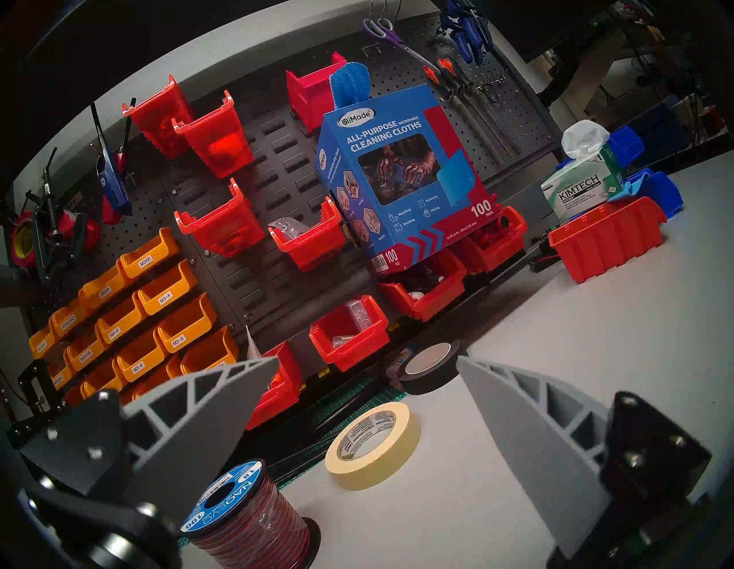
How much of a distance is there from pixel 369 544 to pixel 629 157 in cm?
76.9

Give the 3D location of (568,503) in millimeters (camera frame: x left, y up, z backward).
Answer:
(-47, -50, -51)

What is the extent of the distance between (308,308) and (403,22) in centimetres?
79.7

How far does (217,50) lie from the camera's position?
0.66 metres

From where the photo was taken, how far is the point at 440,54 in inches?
25.50

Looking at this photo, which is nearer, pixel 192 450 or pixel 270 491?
pixel 192 450

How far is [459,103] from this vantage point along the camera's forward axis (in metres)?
0.63

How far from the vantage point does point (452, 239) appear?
0.39 m

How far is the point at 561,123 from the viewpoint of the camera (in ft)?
2.62

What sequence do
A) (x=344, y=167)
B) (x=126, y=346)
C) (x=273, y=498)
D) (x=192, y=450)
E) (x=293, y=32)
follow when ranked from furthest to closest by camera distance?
(x=293, y=32) → (x=126, y=346) → (x=344, y=167) → (x=273, y=498) → (x=192, y=450)

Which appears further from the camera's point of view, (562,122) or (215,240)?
(562,122)

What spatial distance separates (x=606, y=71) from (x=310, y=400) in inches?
48.76

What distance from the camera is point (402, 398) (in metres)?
0.40

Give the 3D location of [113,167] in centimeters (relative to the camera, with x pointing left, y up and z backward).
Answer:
(45.1, 21.0, -41.0)

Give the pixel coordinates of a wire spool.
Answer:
(241, 513)

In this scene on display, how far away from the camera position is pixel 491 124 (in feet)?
2.11

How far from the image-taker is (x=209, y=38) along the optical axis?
0.66 metres

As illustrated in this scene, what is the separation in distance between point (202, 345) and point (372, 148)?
0.45 m
